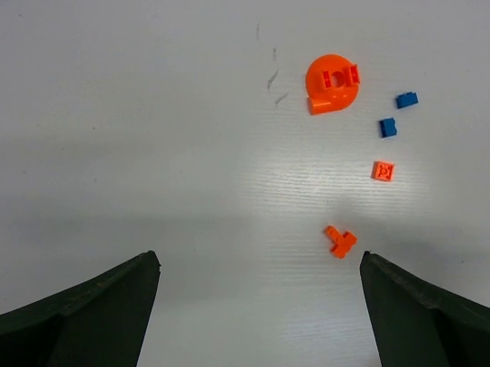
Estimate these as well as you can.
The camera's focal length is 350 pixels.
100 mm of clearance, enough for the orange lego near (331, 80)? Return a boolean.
true
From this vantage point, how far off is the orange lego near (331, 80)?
about 288 mm
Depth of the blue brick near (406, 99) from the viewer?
about 309 mm
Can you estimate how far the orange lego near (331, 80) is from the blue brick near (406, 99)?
about 73 mm
